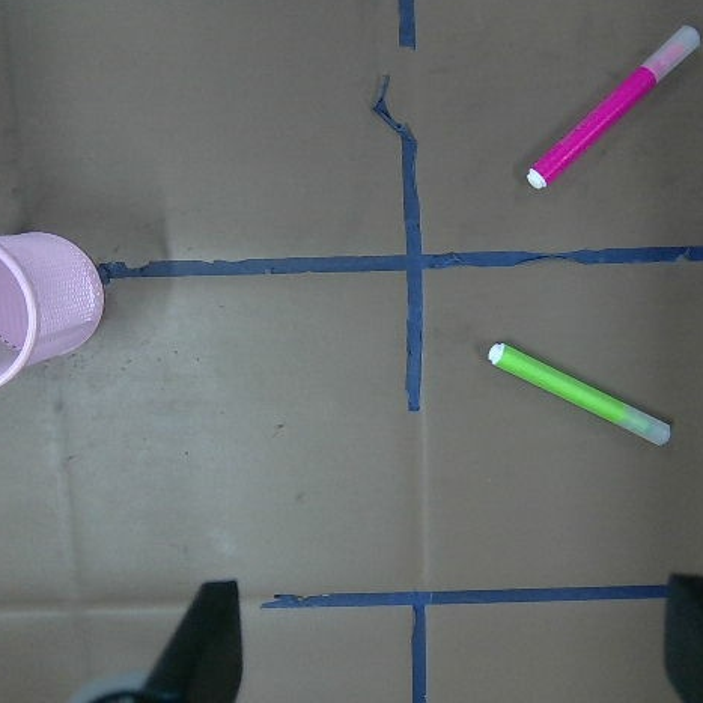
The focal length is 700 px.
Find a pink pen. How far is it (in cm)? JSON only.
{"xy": [676, 48], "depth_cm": 43.0}
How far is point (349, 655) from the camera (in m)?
0.50
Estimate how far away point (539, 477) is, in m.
0.48
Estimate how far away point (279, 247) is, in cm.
45.6
